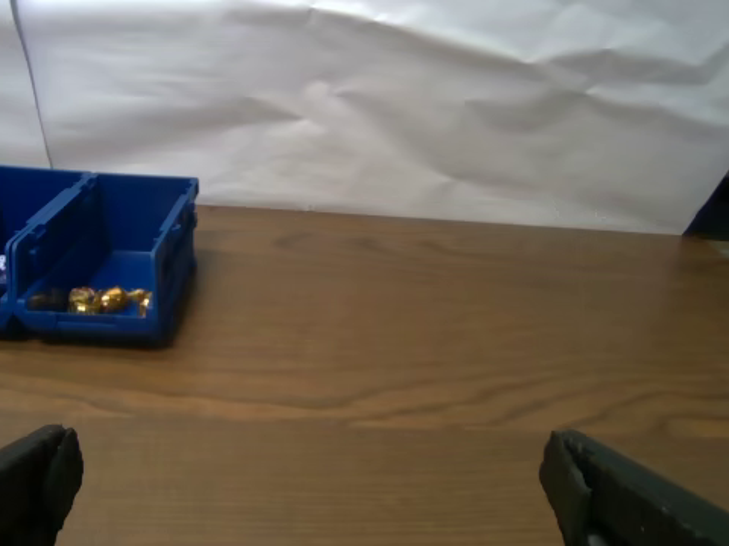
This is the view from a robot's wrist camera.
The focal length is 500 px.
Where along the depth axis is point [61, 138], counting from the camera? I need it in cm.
about 52.9cm

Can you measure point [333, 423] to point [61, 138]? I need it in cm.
about 45.6cm

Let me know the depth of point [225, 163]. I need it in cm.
about 57.0cm

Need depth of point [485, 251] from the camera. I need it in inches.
about 23.0in

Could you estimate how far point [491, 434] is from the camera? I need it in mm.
about 337mm

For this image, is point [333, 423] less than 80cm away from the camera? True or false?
true

